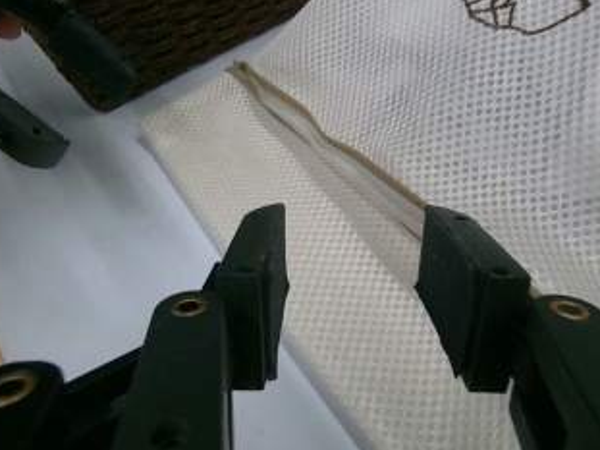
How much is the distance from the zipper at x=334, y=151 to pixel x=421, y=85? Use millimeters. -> Somewhere around 54 millimeters.
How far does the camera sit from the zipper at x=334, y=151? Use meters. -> Roughly 0.221 meters.
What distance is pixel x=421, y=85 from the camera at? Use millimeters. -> Approximately 203 millimeters.
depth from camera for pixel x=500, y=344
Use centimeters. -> Roughly 7.3 centimeters.
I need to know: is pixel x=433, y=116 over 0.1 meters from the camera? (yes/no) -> Yes.
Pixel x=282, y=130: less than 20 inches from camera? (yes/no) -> Yes.
